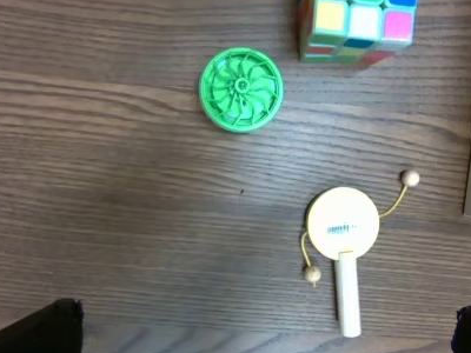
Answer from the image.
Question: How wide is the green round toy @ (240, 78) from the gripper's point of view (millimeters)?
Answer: 50 millimeters.

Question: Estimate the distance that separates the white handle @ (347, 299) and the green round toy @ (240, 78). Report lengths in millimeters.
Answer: 163 millimeters.

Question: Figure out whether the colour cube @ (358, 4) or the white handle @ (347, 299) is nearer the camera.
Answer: The colour cube.

